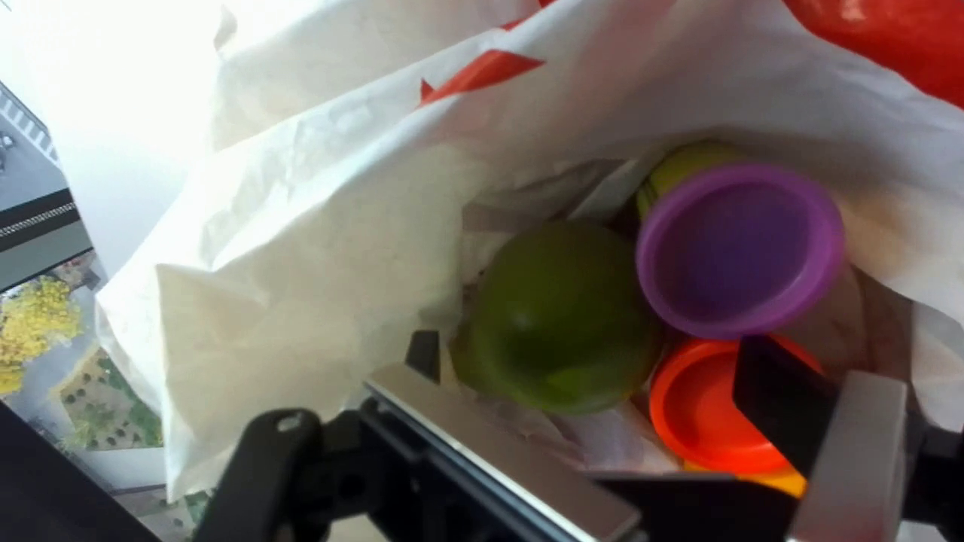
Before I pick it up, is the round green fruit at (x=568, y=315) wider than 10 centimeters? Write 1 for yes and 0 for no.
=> 0
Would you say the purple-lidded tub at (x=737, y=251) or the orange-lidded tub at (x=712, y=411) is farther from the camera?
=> The orange-lidded tub.
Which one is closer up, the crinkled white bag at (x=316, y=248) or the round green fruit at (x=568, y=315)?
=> The crinkled white bag.
